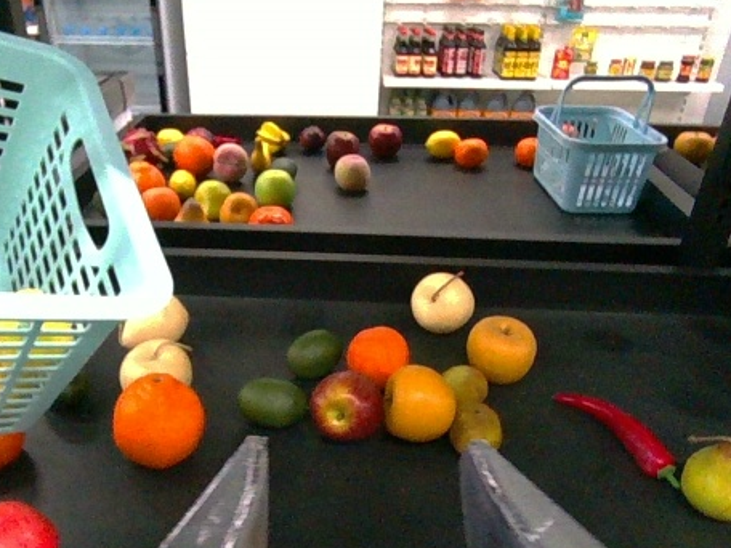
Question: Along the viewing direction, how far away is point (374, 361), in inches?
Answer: 30.6

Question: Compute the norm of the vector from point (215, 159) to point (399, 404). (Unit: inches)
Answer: 37.6

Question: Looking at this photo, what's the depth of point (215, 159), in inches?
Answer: 58.1

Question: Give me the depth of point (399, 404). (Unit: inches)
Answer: 27.7

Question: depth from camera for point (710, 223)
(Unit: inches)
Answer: 40.0

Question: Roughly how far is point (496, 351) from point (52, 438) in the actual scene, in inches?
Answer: 21.4

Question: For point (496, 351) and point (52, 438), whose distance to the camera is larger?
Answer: point (496, 351)

